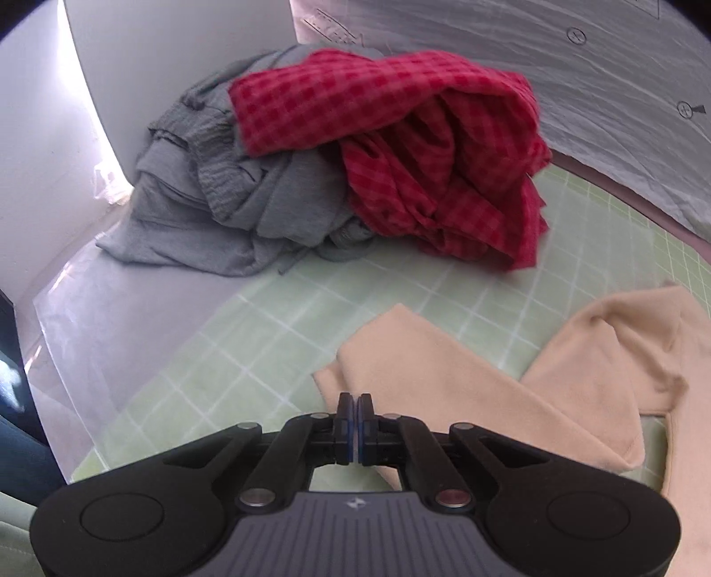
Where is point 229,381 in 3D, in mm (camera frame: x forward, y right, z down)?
(232, -94, 43)

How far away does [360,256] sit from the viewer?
0.298 meters

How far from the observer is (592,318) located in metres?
0.237

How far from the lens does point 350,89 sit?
17.6cm

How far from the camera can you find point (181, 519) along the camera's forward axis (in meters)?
0.049

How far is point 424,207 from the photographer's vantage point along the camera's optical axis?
0.814 ft

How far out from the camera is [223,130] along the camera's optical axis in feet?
0.823

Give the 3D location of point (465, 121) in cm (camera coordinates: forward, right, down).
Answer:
(18.5, 7.5, -13.7)

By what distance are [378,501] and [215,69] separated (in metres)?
0.579

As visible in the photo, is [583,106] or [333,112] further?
[583,106]

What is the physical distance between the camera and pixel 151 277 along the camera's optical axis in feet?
0.986

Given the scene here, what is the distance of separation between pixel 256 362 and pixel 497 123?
0.809ft

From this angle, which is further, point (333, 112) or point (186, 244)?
point (186, 244)

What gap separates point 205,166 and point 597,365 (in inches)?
14.97

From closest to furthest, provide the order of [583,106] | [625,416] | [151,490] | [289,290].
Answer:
[151,490] < [625,416] < [289,290] < [583,106]

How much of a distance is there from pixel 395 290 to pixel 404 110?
14.5 cm

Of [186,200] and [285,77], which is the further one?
[186,200]

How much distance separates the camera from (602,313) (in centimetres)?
23.3

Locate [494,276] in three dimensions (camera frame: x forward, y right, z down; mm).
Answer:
(282, 127, -43)

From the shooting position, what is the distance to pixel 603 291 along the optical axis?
270 mm

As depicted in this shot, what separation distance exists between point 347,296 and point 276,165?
124mm

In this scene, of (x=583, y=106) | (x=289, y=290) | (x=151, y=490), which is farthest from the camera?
(x=583, y=106)

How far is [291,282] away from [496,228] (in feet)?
0.588
